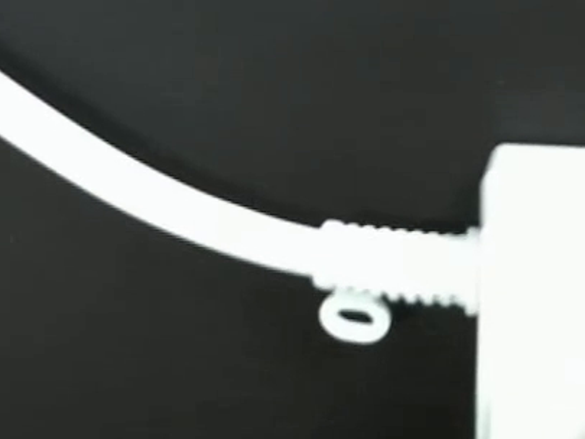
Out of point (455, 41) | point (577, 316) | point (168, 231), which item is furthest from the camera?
point (168, 231)

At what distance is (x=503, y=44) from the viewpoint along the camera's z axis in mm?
189

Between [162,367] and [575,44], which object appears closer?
[575,44]

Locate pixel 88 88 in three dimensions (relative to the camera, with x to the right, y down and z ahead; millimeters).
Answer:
(-35, -23, 209)

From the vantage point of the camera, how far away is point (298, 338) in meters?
0.222

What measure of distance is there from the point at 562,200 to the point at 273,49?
0.061 m

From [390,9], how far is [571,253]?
55 millimetres

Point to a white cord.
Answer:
(52, 148)

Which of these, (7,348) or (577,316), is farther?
(7,348)

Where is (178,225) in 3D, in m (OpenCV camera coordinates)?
(-0.020, 0.001, 0.203)

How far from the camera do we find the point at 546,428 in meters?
0.175

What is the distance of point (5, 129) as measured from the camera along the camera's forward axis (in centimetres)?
20.6

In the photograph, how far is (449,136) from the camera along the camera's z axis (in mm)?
198

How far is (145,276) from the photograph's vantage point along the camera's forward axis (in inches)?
8.78

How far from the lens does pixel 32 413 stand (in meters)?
0.242

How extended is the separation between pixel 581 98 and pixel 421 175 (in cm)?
3.4

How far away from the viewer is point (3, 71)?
21.2 cm

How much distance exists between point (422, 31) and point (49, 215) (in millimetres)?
81
